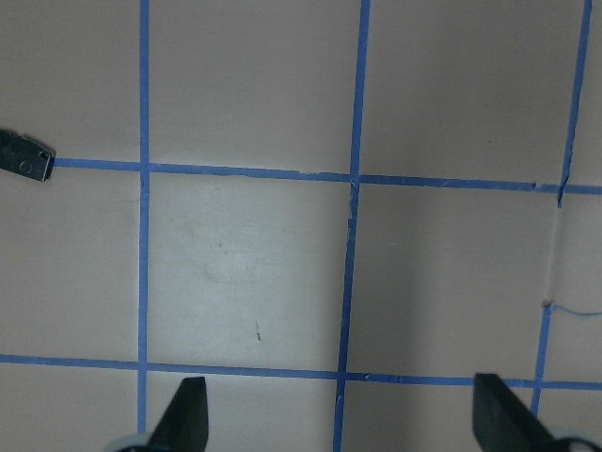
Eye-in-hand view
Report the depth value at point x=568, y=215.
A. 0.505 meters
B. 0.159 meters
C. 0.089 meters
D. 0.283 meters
A
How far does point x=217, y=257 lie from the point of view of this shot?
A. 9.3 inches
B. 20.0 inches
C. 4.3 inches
B
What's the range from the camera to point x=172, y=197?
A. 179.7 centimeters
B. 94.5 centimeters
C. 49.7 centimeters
C
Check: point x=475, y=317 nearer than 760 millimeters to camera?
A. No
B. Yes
B
